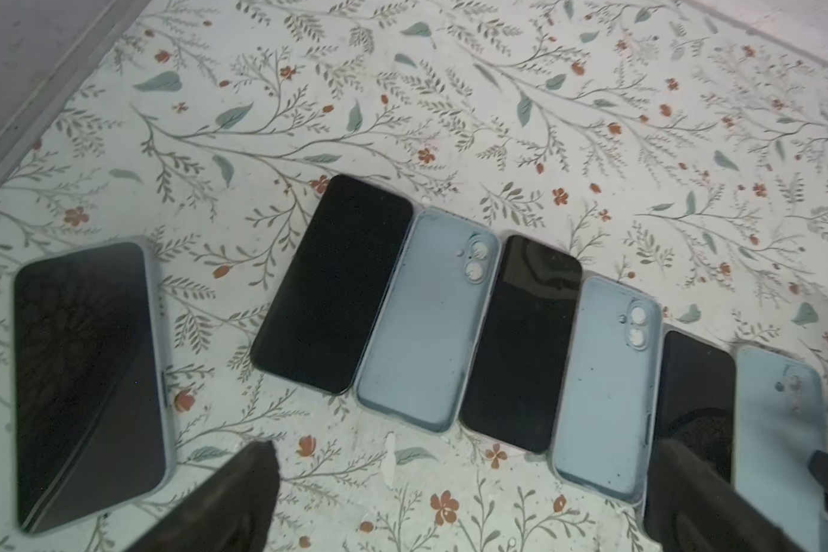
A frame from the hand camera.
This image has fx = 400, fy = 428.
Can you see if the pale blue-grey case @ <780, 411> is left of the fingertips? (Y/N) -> N.
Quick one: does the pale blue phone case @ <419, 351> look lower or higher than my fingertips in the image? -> Higher.
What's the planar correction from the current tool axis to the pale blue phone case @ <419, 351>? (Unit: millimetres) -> 29 to the left, then 114 down
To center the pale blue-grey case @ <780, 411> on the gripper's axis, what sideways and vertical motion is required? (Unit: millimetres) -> 277 to the right, then 192 down
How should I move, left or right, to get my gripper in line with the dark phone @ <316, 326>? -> left
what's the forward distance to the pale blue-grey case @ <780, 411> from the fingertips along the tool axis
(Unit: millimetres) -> 180
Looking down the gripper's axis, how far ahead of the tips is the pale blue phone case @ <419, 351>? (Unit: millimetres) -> 165
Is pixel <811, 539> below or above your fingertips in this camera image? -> Below.
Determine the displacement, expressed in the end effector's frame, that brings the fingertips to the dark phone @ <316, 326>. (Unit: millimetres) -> 99 to the left, then 90 down, then 163 forward
